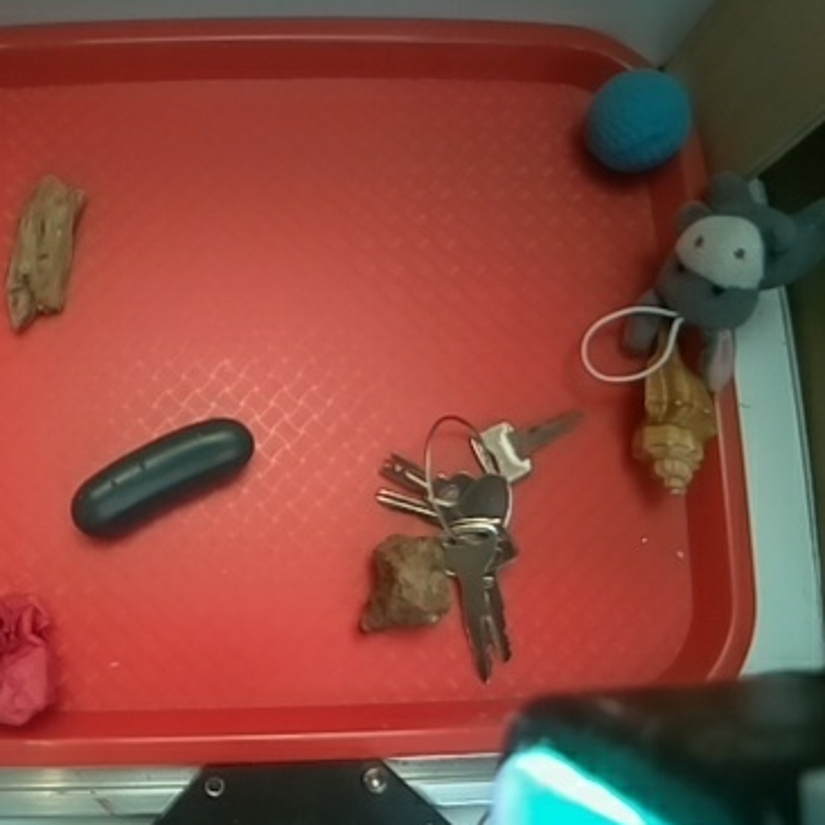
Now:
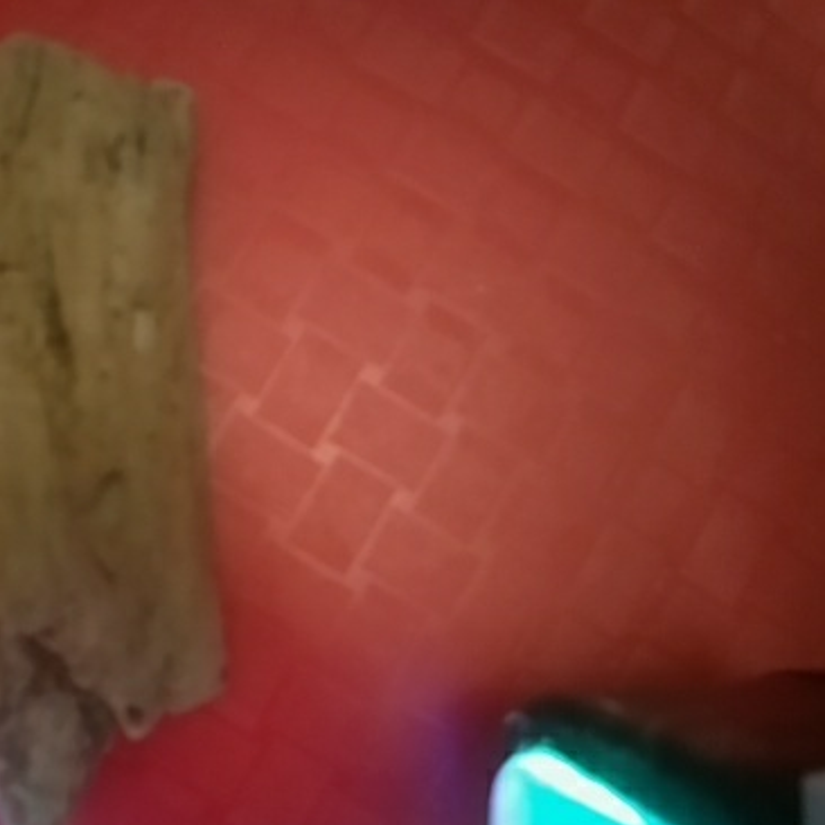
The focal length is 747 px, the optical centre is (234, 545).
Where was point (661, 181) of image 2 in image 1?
[190, 228]
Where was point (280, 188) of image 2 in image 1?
[101, 215]
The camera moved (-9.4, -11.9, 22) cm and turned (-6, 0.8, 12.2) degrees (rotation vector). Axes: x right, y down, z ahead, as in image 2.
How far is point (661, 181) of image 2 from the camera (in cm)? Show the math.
In image 1: (190, 228)
Lens distortion: too large to triangulate
Depth by eye ≈ 6.8 cm
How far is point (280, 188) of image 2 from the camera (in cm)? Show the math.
In image 1: (101, 215)
Lens distortion: small
With the camera's turn undone = (101, 215) rotated by (6, -0.8, -12.2) degrees = (4, 156)
Disparity in x = 4 - 280 = -276 px
Pixels from centre = 4 - 234 = -230 px
Depth = (focal length * move right - pixels from centre * move ahead) / disparity = (747 * (-9.4) - (-230) * 22) / (-276) = (-7021.8 - (-5060)) / (-276) = -1961.8 / (-276) = 7.1 cm
